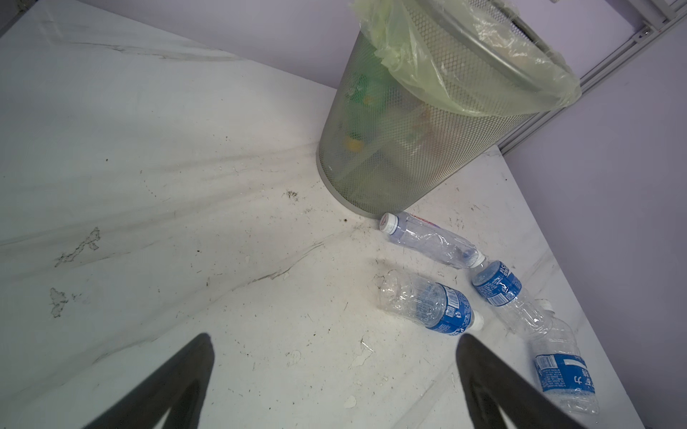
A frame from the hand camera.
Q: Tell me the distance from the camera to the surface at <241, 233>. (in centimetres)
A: It's about 33.7 cm away.
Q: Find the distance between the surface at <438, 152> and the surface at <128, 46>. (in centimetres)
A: Roughly 52.8 cm in a straight line.
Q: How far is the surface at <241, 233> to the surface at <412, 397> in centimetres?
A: roughly 31.2 cm
